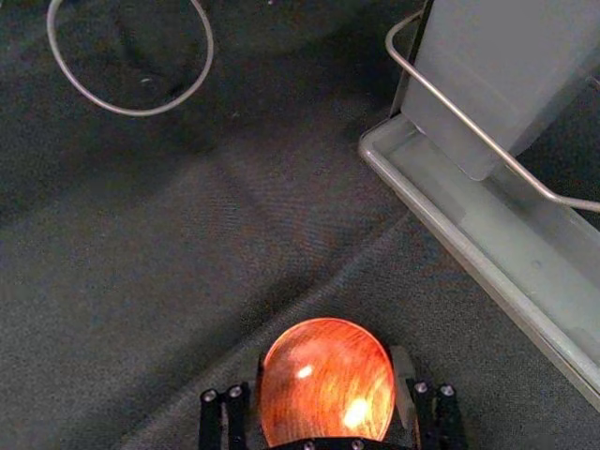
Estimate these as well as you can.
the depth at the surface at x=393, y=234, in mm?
Roughly 217 millimeters.

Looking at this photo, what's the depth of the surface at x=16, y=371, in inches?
Roughly 7.5 inches.

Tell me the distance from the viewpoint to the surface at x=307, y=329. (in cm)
Roughly 18.5 centimeters.

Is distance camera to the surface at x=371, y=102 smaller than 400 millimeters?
Yes.

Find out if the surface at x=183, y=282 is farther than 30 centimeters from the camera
No.

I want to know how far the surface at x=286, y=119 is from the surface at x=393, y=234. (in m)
Roughly 0.105 meters.

